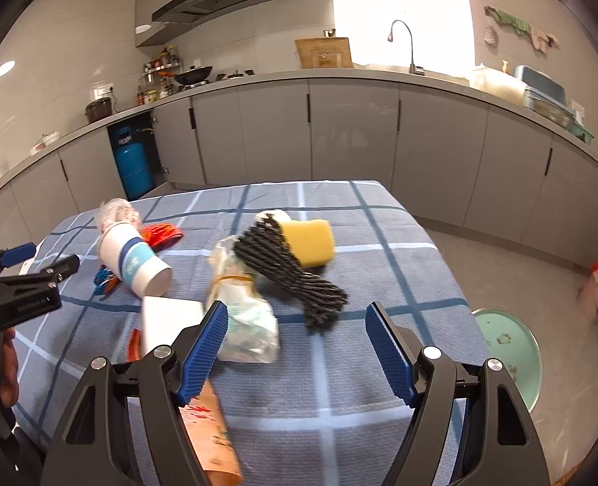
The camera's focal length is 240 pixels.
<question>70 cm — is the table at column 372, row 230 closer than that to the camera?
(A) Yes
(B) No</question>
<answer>(A)</answer>
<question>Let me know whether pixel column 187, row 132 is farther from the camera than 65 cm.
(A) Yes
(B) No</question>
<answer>(A)</answer>
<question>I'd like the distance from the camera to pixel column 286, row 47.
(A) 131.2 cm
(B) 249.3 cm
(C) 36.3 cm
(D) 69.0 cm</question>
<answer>(A)</answer>
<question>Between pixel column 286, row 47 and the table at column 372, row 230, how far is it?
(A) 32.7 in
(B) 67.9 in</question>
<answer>(B)</answer>
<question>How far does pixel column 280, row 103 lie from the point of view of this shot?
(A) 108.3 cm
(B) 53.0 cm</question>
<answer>(A)</answer>
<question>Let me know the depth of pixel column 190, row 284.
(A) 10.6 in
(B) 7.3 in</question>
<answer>(A)</answer>
